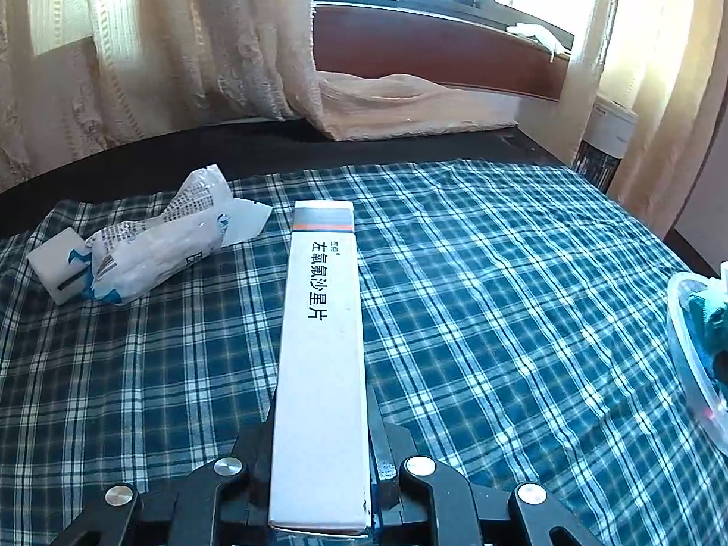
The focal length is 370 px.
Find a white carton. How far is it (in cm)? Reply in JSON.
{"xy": [320, 493], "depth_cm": 6.6}
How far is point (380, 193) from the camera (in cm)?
32.9
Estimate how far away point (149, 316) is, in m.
0.216
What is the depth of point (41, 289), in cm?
22.4
